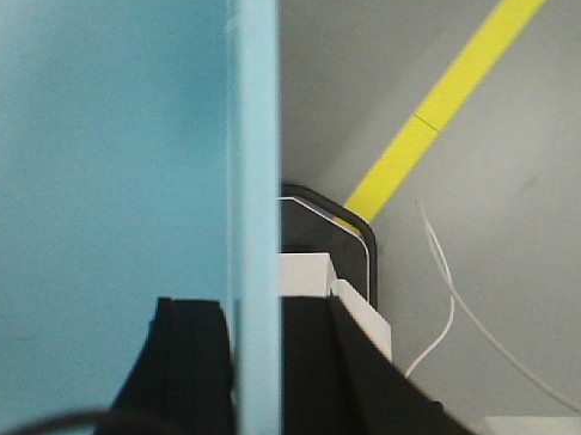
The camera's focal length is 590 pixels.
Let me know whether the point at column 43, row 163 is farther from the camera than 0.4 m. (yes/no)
no
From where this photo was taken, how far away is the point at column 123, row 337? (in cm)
20.1 cm
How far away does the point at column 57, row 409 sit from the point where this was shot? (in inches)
8.1 in
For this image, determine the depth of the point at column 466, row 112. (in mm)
1008 mm
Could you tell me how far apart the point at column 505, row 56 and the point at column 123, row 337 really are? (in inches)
37.5 in
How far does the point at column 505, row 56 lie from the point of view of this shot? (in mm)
1002 mm
